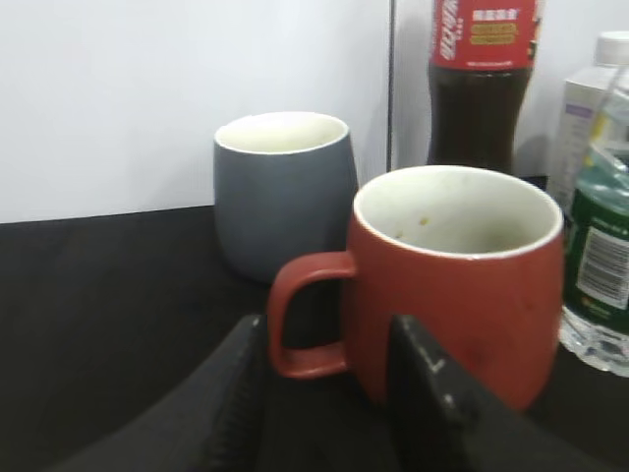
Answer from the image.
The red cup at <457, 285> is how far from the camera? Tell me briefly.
15.7 centimeters, roughly.
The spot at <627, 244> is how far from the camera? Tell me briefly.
18.5 centimeters, roughly.
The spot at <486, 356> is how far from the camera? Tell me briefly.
16.5 centimeters, roughly.
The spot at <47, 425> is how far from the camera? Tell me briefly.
20.3 centimeters, roughly.
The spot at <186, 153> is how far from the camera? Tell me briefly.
38.2 centimeters, roughly.
